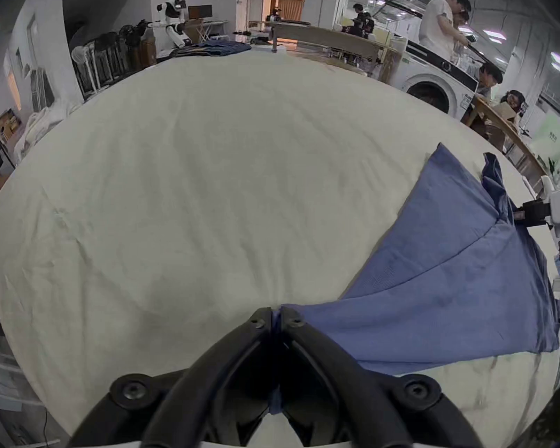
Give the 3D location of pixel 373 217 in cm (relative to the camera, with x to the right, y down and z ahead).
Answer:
(9.1, -0.6, 18.0)

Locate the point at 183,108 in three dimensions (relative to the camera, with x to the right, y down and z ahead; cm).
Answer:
(-15.4, -18.6, 26.0)

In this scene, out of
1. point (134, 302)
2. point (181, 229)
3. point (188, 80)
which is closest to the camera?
point (134, 302)

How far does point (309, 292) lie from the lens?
0.135 meters

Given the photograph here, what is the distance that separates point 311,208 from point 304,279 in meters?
0.066

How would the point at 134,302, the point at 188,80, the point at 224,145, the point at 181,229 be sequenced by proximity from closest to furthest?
the point at 134,302
the point at 181,229
the point at 224,145
the point at 188,80

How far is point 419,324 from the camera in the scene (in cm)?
14.2

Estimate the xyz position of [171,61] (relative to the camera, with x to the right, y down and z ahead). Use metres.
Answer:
(-0.394, -0.598, 0.493)

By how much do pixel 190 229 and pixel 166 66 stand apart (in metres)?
0.687

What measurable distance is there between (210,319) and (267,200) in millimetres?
107

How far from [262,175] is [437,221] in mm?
222

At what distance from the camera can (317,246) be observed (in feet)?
0.510

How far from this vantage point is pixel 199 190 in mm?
171

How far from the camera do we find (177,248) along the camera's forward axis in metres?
0.139

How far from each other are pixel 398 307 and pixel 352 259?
6.6 cm

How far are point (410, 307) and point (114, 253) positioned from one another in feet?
0.865

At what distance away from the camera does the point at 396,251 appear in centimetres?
17.2

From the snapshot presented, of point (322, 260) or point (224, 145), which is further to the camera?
point (224, 145)

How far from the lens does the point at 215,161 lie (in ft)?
0.639

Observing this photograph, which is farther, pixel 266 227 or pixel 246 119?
pixel 246 119

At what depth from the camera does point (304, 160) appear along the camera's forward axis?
0.696 feet

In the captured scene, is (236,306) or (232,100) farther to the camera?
(232,100)

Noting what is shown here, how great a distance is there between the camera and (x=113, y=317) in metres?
0.100
